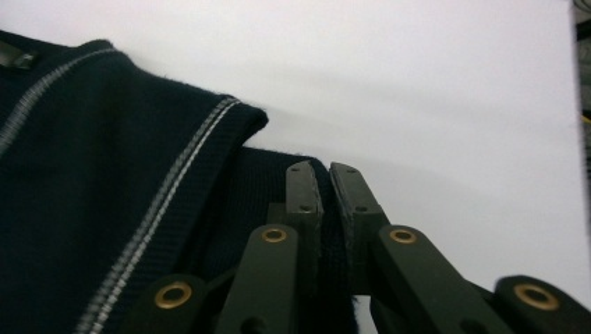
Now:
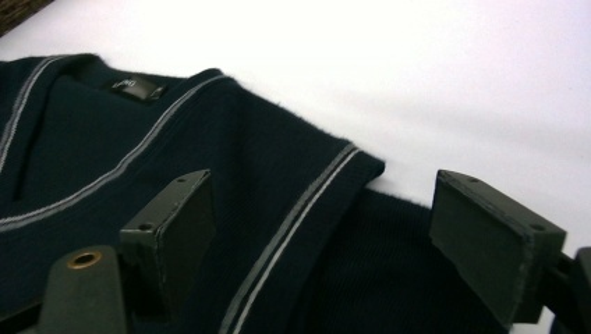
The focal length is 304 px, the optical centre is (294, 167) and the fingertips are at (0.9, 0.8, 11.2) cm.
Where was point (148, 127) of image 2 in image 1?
[11, 104]
